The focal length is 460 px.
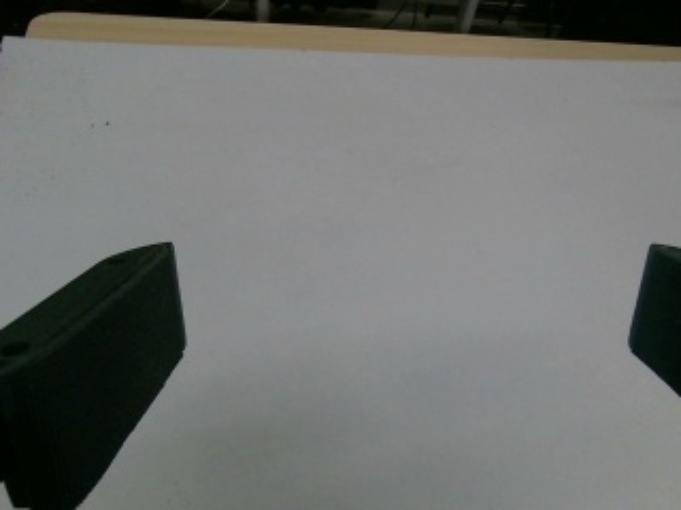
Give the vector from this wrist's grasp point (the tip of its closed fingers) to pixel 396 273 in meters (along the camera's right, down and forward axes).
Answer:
(0.010, 0.007, 0.123)

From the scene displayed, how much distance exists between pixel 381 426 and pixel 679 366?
11.9 centimetres

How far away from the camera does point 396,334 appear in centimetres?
20.9

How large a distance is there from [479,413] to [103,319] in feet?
0.527

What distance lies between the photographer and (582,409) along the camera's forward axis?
0.638 feet

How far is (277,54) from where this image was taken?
367mm

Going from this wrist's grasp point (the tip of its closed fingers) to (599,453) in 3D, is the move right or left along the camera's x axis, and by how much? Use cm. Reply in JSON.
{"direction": "right", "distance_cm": 8.8}

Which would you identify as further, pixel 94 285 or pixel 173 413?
pixel 173 413

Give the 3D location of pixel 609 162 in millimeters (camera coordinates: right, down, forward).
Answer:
(203, -70, 332)

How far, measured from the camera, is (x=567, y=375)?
8.07 inches

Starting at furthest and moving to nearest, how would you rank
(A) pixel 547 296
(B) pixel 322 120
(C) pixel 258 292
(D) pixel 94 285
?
(B) pixel 322 120 > (A) pixel 547 296 > (C) pixel 258 292 > (D) pixel 94 285

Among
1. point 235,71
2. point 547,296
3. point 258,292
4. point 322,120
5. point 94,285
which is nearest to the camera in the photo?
point 94,285

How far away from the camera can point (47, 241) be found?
0.218 m

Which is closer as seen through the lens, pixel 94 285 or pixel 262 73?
pixel 94 285

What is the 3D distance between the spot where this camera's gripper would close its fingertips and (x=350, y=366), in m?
0.097

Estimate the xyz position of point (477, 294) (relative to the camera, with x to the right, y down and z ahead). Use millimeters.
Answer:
(70, 20, 230)

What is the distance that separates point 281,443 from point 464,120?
26.8 centimetres

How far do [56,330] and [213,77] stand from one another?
0.303 m

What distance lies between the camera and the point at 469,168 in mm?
301

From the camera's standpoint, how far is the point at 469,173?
0.977ft

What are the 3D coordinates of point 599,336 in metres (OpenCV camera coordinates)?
(0.130, 0.041, 0.222)

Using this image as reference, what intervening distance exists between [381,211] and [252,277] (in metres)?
0.085

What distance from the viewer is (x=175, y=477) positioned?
0.160 metres

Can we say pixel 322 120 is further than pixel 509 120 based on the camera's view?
No

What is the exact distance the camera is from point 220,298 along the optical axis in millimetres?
210

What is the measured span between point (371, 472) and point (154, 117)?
238 millimetres

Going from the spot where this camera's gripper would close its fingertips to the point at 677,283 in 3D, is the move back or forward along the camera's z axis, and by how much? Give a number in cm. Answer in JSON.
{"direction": "back", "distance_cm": 3.1}
